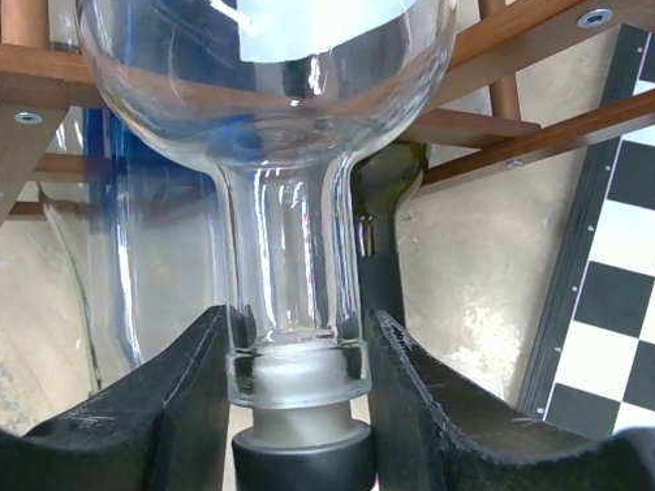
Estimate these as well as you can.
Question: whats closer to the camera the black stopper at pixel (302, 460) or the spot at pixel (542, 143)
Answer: black stopper at pixel (302, 460)

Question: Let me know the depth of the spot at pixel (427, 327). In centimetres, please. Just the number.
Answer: 36

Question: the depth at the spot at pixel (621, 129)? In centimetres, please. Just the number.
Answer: 23

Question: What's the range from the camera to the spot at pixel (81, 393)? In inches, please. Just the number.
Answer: 16

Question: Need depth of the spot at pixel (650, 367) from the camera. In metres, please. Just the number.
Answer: 0.31

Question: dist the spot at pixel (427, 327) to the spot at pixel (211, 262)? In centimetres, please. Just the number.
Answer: 18

